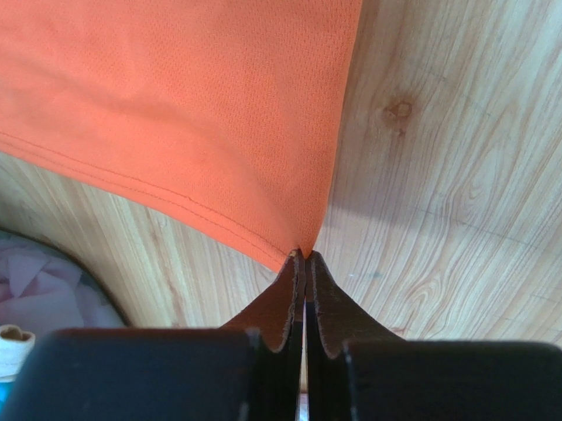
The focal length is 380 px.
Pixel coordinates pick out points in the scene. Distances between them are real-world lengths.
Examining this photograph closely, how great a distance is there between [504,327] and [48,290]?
299mm

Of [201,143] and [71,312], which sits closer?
[201,143]

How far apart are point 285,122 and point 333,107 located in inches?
0.84

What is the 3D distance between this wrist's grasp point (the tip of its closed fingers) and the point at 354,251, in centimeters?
4.5

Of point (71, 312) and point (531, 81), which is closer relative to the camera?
point (531, 81)

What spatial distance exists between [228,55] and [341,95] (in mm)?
45

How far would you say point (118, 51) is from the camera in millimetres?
166

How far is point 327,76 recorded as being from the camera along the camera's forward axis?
132mm

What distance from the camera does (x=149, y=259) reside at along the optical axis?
0.905 feet

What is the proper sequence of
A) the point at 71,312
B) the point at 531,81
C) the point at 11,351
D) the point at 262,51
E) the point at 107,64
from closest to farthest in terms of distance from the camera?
the point at 531,81 < the point at 262,51 < the point at 107,64 < the point at 11,351 < the point at 71,312

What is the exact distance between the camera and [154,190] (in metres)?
0.21

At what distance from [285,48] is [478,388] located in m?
0.13

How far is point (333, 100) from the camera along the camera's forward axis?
0.14 meters

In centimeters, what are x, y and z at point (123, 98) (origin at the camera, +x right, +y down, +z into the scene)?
(-7.3, -5.2, 18.2)

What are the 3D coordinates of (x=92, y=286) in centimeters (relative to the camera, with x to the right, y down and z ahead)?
(-15.4, 6.3, 32.0)

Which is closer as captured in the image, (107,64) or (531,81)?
(531,81)

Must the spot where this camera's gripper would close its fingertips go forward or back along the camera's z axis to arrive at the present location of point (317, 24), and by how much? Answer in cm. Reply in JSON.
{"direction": "back", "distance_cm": 2.5}

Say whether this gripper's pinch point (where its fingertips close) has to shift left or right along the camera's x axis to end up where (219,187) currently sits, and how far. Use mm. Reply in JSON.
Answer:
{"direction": "left", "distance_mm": 40}

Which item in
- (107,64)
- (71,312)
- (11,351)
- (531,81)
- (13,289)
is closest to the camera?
(531,81)

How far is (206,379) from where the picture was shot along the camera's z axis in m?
0.03

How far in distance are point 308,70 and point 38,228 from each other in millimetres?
281

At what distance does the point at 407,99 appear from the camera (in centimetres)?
12.9

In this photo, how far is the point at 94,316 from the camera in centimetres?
31.7

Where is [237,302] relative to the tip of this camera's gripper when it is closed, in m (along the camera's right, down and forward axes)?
(-0.039, 0.043, 0.115)

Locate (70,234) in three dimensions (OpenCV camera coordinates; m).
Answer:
(-0.160, 0.018, 0.301)

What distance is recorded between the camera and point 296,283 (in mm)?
107

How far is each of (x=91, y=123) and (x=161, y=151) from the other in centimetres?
4.3
